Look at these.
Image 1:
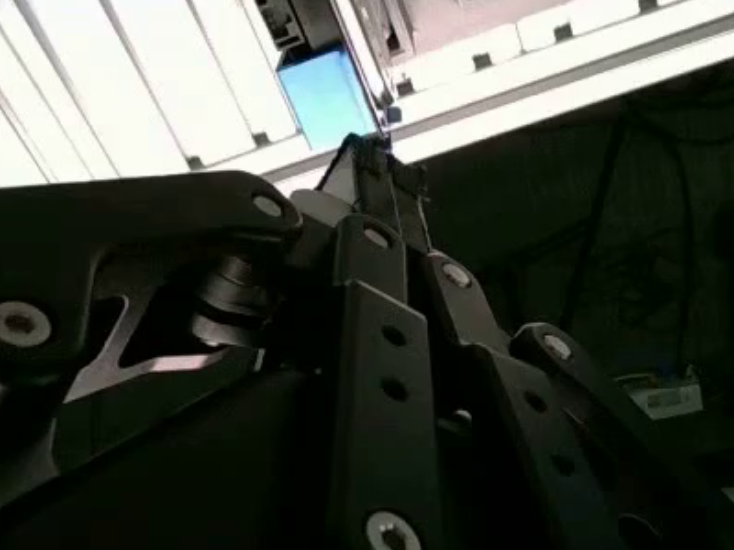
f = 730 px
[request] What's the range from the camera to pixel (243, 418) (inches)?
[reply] 3.2 inches
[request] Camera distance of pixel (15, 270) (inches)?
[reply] 3.0 inches
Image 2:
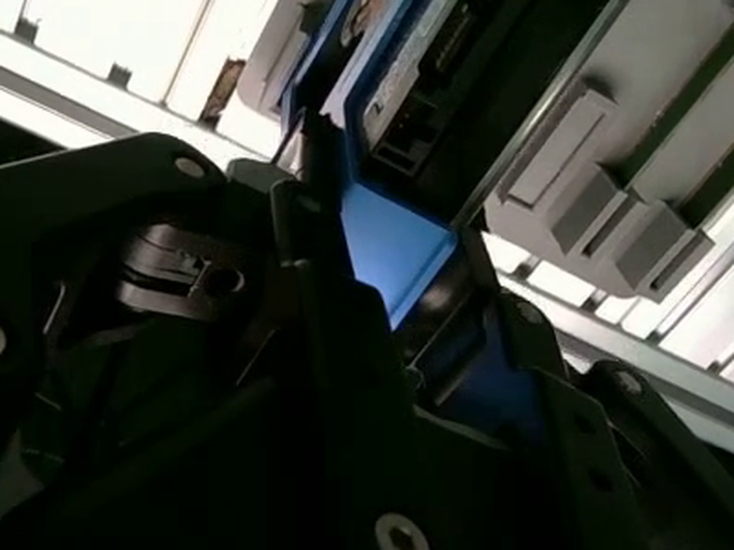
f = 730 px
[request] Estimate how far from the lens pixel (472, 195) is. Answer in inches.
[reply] 5.2 inches
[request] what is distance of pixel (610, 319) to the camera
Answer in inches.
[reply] 14.2 inches
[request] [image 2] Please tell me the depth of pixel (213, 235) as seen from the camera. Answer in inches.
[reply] 4.1 inches
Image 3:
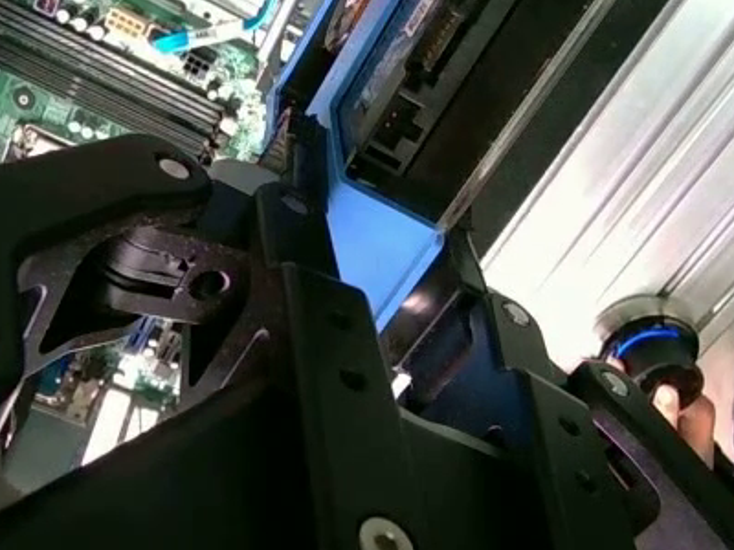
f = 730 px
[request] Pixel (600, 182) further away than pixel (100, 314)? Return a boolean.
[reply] true
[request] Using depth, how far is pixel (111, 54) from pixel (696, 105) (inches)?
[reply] 13.1 inches
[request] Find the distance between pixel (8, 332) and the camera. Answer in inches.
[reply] 2.6 inches
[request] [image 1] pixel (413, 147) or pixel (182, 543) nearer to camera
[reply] pixel (182, 543)
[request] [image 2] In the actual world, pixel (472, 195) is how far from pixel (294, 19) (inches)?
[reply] 6.7 inches
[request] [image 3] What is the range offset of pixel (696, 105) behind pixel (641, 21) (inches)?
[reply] 7.9 inches
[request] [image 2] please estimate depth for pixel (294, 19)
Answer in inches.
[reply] 10.8 inches
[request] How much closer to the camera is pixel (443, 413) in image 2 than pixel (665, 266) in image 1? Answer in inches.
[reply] 51.1 inches
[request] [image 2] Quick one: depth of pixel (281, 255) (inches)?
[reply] 4.0 inches
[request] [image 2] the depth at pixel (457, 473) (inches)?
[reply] 3.4 inches
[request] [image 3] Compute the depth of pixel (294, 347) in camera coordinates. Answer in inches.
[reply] 3.3 inches
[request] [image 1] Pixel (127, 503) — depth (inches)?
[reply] 2.5 inches
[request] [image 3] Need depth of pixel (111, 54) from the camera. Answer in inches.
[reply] 14.5 inches
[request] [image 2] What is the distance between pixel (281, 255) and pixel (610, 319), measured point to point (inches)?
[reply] 11.5 inches
